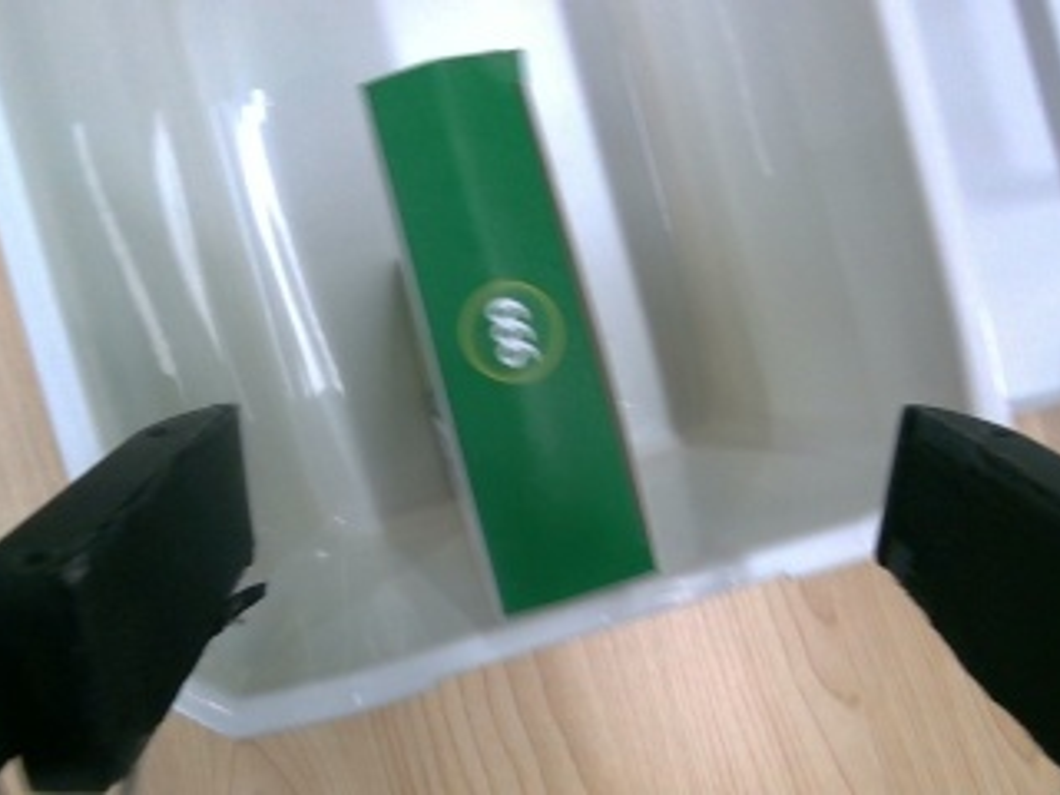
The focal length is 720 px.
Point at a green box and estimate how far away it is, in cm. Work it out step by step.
Pixel: (551, 435)
Edge pixels: (438, 61), (577, 593)
Apparent size = sqrt((577 - 438)^2 + (593 - 61)^2) = 550 px
Physical size: about 9.6 cm
Depth = focal length * physical size / apparent size = 720 * 9.6 / 550 = 12.6 cm
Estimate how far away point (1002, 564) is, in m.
0.07
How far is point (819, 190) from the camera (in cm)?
26.7
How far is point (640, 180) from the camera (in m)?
0.26
